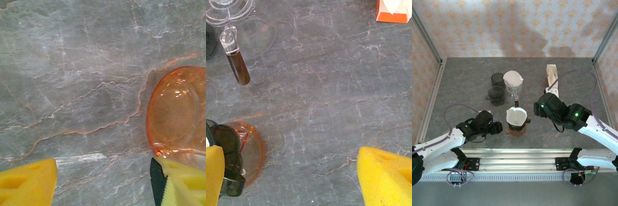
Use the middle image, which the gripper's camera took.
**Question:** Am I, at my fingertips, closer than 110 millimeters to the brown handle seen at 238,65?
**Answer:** No

